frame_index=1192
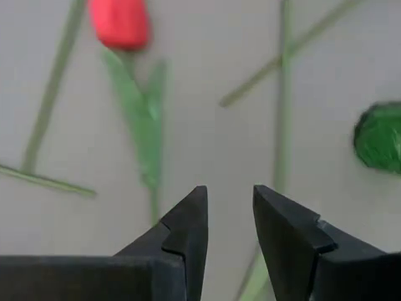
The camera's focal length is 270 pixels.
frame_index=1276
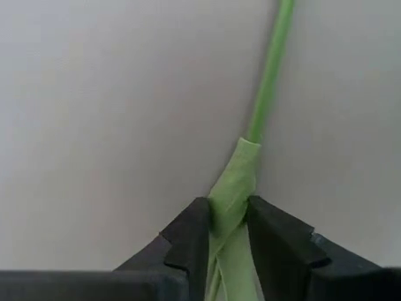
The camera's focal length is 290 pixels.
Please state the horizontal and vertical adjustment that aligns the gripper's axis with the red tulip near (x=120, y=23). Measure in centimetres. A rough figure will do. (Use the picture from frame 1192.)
7 left and 8 up
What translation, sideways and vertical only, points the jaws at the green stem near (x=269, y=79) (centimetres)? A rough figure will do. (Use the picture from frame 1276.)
1 right and 5 up
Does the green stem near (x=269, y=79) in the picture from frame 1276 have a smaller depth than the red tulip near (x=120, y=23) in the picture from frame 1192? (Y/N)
Y.
